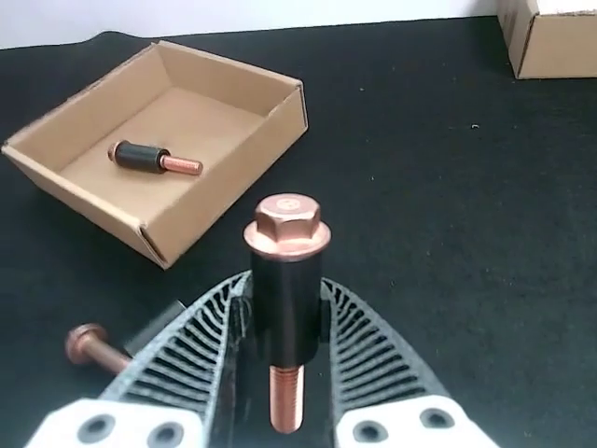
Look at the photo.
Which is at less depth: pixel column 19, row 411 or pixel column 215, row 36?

pixel column 19, row 411

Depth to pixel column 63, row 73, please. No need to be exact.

18 in

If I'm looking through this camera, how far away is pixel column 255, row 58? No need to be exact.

18 in

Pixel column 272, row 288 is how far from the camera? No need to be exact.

4 in

